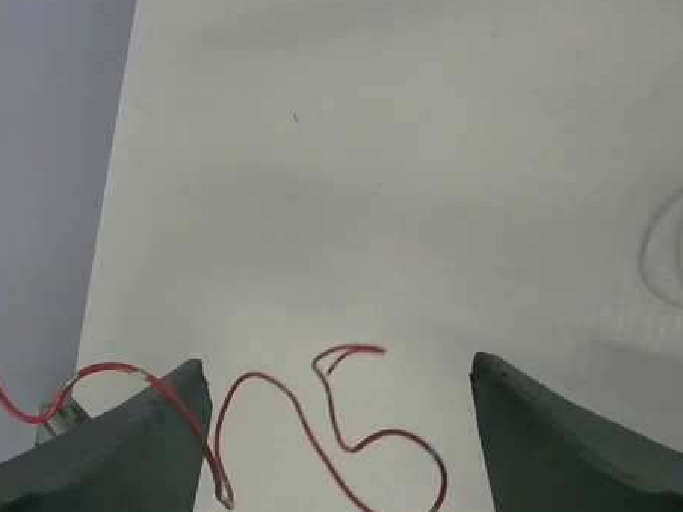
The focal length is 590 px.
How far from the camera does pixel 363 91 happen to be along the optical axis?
31.0cm

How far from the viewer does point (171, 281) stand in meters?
0.442

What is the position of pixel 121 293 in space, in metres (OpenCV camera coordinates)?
(-0.190, 0.033, 0.510)

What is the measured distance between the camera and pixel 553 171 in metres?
0.223

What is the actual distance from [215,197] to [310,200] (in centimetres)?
10.5

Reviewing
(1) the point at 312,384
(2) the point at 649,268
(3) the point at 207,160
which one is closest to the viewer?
(2) the point at 649,268

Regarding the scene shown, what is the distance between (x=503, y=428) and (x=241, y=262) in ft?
0.896

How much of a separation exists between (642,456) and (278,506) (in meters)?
0.269

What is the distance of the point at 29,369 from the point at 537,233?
586 millimetres

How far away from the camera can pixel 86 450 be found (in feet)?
0.285

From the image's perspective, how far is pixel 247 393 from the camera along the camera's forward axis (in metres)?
0.350

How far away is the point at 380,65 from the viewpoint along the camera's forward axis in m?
0.303

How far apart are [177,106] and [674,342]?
15.72 inches

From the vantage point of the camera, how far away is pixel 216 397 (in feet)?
1.228

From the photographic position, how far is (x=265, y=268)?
0.354 metres

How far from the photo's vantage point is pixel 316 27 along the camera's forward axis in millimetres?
349

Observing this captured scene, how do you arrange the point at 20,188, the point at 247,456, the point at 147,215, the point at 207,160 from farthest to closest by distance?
the point at 20,188, the point at 147,215, the point at 207,160, the point at 247,456

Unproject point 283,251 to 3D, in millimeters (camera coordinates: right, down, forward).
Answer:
(-33, -2, 342)

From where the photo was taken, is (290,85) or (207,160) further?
(207,160)

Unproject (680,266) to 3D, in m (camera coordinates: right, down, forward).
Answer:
(0.107, 0.003, 0.185)

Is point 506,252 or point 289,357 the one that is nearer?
point 506,252

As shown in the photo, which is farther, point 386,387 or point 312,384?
point 312,384

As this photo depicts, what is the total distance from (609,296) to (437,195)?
9.0 cm
